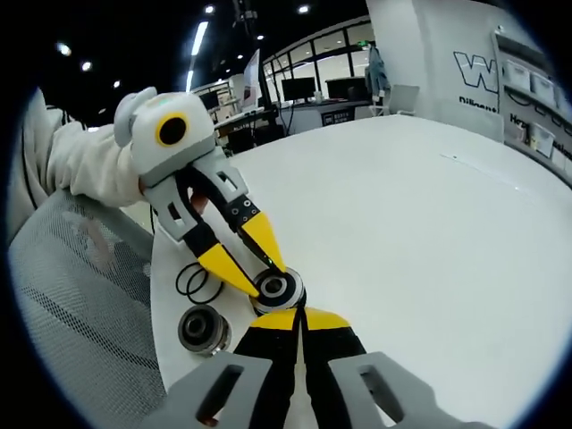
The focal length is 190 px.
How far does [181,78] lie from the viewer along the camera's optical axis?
290.3 centimetres

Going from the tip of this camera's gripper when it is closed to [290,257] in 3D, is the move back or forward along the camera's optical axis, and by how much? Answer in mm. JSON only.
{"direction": "forward", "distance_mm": 52}

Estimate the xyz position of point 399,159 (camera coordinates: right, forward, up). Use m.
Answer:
(0.207, 0.318, 0.118)

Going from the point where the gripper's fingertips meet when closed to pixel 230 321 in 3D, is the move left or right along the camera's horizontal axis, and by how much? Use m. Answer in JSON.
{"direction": "left", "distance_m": 0.056}

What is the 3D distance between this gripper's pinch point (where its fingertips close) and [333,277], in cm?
4.0

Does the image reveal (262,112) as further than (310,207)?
Yes

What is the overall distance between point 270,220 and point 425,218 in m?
0.187

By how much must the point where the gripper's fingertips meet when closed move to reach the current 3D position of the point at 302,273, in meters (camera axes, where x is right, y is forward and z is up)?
(0.003, 0.034, 0.015)

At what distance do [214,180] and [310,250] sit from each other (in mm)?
108

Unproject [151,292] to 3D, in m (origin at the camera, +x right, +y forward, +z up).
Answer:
(-0.168, 0.164, -0.086)

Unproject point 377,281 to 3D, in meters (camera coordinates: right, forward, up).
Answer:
(0.067, 0.137, -0.049)

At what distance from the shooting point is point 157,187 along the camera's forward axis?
123 mm

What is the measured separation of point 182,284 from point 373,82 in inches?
98.30

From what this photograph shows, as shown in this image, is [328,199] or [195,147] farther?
[328,199]

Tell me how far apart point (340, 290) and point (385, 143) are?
16.14 inches

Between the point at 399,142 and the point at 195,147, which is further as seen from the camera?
the point at 399,142

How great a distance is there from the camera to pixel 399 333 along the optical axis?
0.097 meters

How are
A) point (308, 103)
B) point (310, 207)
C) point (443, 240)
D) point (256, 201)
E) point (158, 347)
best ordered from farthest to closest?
point (308, 103) → point (256, 201) → point (310, 207) → point (443, 240) → point (158, 347)

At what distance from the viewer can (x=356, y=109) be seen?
189.1 cm

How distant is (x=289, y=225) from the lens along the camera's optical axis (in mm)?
216

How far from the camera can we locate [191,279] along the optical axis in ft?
0.569

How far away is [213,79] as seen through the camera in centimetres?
340.2

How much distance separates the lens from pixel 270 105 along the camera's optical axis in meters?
0.680

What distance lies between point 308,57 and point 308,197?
14.413ft

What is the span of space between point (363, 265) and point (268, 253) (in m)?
0.081

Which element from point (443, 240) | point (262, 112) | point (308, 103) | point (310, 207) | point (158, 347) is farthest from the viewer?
point (308, 103)

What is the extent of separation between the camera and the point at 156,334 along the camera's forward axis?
12.1cm
